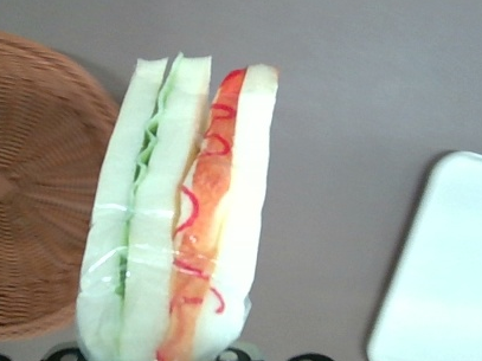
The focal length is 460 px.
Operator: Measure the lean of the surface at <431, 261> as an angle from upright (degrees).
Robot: 89°.
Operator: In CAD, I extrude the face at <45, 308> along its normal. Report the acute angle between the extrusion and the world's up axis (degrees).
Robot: 54°.
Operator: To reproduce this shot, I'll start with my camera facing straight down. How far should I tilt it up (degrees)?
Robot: 14°.
